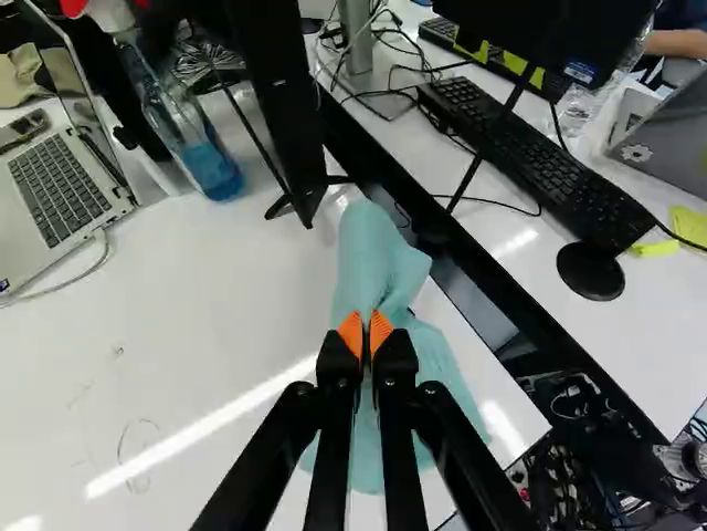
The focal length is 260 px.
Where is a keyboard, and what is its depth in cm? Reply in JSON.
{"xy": [592, 207], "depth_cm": 38.0}
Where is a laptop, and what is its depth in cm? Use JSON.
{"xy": [64, 188], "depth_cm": 41.9}
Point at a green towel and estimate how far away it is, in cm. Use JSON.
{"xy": [383, 273], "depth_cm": 19.9}
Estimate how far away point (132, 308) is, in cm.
34.6
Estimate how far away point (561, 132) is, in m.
0.473
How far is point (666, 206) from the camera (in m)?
0.412
